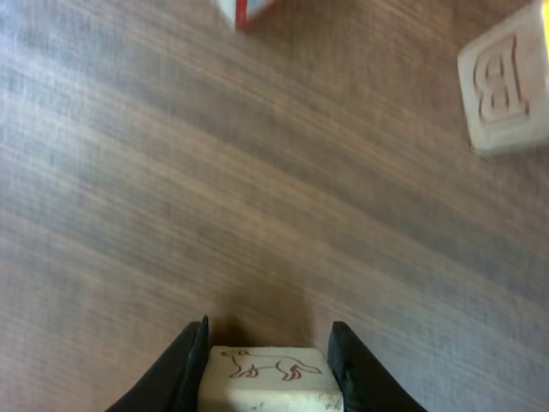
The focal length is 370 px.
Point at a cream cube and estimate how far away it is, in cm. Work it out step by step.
Pixel: (269, 379)
Opposite edges: (203, 379), (334, 379)
Span in pixels = 334 - 203 = 131 px
Physical span ≈ 2.9 cm
Depth = focal length · physical span / span in pixels = 370 · 2.9 / 131 = 8.2 cm
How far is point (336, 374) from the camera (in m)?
0.084
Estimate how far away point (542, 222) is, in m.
0.115
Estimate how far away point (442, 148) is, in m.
0.111
